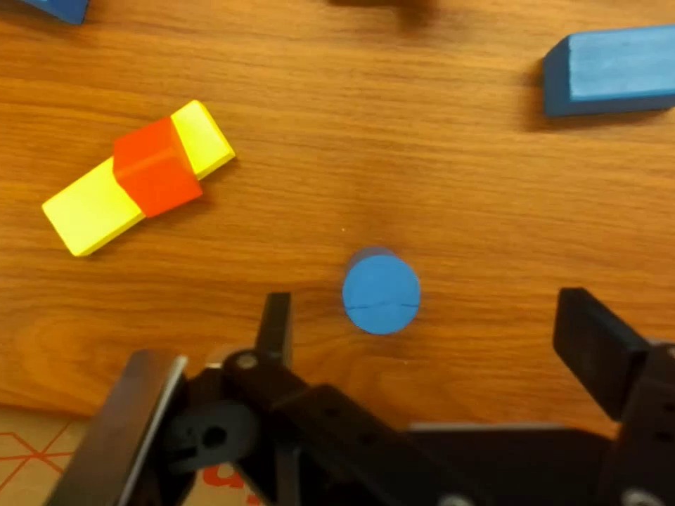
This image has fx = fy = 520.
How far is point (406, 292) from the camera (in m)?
0.212
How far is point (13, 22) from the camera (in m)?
0.254
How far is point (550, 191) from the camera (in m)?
0.248
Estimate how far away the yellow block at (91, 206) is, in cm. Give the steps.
Actual size ~ 3.1 cm
Edges: (75, 181), (113, 238)
Size in pixels = sqrt((113 - 75)**2 + (238 - 181)**2) = 69 px
Distance from the camera = focal length * actual size / size in pixels = 520 * 3.1 / 69 = 23.4 cm
